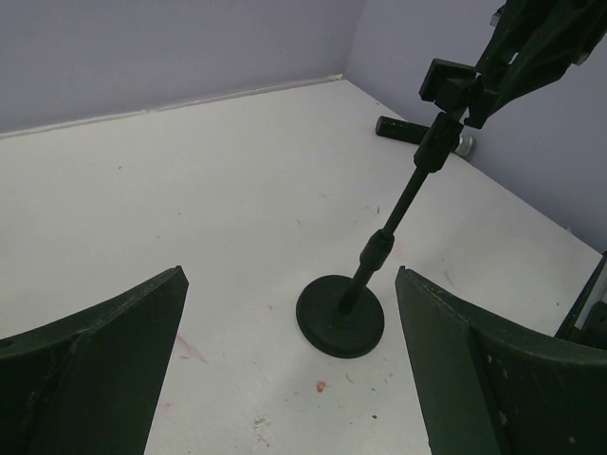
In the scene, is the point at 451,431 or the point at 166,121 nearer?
the point at 451,431

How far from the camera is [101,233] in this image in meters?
0.460

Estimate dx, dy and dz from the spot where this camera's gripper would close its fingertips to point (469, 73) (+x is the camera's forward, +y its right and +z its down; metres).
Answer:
(0.099, 0.117, -0.126)

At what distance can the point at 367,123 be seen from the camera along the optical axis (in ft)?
2.739

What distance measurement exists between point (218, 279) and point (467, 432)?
0.398 m

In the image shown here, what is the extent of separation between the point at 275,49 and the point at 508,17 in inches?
25.04

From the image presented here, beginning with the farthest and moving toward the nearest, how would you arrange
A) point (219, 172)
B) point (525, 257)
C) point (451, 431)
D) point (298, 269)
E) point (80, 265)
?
point (525, 257) → point (219, 172) → point (298, 269) → point (80, 265) → point (451, 431)

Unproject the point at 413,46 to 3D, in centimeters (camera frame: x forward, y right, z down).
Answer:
(85.3, 24.8, -42.9)

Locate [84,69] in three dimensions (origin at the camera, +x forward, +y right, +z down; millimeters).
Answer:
(564, -339, -249)

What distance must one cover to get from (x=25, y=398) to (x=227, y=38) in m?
0.752

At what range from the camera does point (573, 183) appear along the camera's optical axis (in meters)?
0.732

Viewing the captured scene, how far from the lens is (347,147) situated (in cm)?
74.2

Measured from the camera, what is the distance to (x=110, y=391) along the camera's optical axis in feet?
0.305

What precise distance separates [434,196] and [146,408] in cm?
66.3

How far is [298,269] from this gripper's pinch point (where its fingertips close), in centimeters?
34.8

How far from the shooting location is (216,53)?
70.4 cm

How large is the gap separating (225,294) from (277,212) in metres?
0.167

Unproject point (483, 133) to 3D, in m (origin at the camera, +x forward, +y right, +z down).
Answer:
(0.817, 0.393, -0.219)

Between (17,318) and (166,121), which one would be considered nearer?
(17,318)

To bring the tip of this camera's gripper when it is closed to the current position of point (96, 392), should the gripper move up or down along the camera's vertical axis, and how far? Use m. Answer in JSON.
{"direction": "down", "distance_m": 0.019}

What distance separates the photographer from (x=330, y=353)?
0.419 m

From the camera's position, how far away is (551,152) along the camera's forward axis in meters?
0.738

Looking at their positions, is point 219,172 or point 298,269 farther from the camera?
point 219,172

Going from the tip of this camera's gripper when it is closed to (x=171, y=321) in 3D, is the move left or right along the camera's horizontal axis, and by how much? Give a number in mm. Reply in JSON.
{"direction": "left", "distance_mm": 43}

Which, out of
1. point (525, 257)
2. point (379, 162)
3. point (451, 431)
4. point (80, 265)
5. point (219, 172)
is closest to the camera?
point (451, 431)

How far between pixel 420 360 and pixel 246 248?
39.8cm

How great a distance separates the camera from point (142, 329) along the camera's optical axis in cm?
11.1
